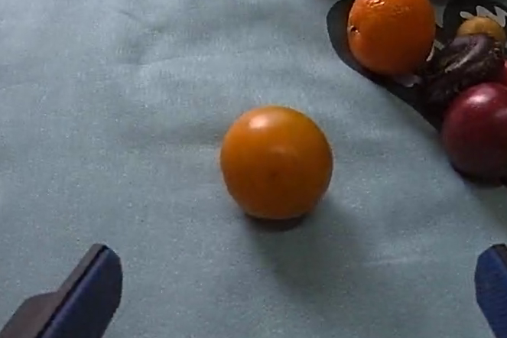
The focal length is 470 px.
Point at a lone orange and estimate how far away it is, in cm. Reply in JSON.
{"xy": [275, 161], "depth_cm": 14.6}
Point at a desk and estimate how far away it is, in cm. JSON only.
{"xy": [68, 60], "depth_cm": 20.0}
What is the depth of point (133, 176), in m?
0.166
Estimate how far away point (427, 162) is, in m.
0.190
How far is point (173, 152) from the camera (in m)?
0.176
